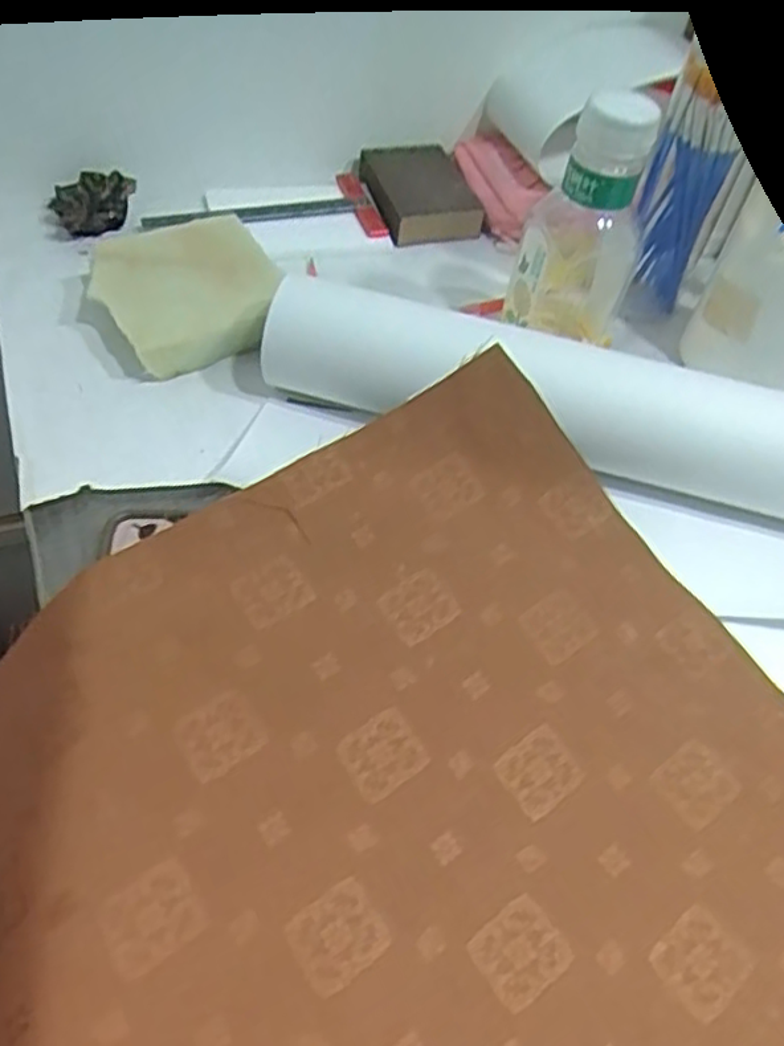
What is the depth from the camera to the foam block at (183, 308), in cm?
49.1
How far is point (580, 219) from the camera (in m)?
0.436
